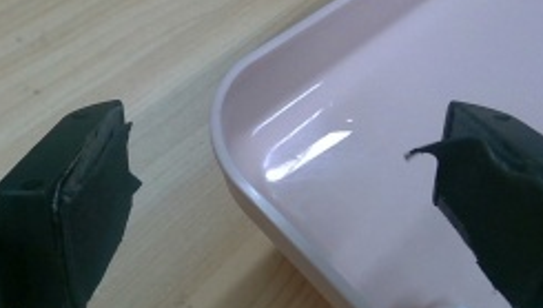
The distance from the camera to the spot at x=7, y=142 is 20.3 cm.
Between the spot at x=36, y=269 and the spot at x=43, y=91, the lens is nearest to the spot at x=36, y=269.
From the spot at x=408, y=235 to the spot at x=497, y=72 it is 11.2 cm.
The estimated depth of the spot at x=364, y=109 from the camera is 24.3 cm.
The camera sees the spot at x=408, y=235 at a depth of 22.1 cm.
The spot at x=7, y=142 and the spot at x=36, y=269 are 15.4 cm apart.
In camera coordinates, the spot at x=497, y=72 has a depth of 26.7 cm.
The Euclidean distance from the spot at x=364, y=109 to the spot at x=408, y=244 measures 6.9 cm.
